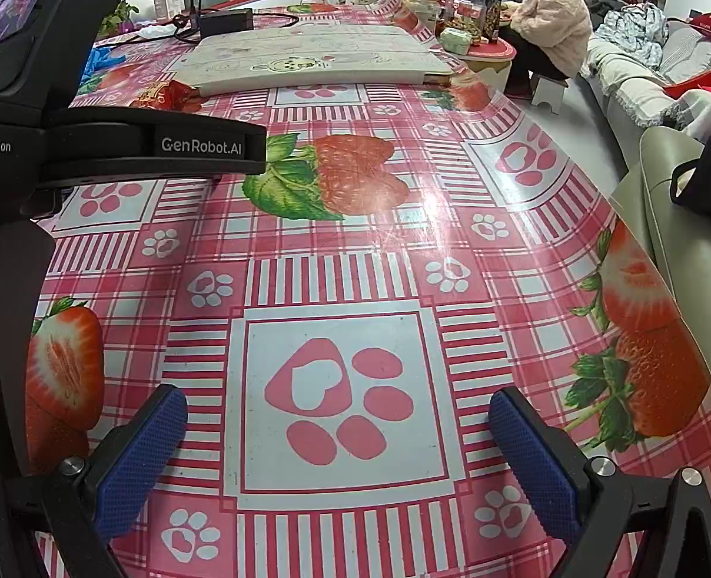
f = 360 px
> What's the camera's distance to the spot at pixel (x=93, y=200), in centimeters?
16.0 centimeters
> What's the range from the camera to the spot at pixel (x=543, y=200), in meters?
0.163 meters
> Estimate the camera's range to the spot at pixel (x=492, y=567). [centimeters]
7.8 centimeters
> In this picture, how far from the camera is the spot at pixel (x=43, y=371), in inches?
4.1 inches
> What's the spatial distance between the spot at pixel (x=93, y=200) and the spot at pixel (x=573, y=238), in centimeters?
24.7 centimeters
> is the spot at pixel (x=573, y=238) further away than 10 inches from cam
no
